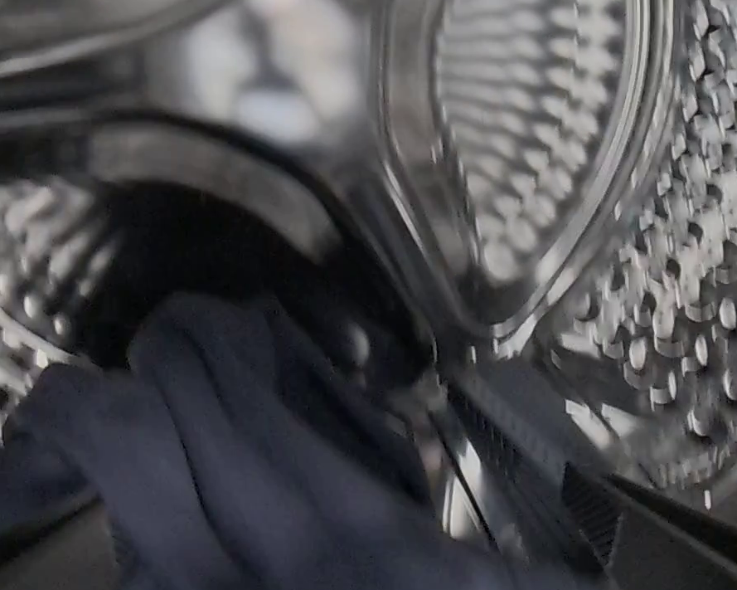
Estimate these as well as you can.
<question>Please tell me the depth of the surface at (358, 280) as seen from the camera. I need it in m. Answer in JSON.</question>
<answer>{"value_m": 0.245}</answer>
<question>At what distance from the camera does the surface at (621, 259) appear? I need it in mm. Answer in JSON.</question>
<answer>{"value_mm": 268}</answer>
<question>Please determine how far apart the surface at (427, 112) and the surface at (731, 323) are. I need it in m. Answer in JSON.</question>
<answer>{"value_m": 0.203}</answer>
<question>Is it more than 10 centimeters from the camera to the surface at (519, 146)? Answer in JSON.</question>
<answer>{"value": true}</answer>
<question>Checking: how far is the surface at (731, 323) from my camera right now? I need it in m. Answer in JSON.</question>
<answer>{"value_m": 0.199}</answer>
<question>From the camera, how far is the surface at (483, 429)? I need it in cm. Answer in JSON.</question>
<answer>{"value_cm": 25.3}</answer>
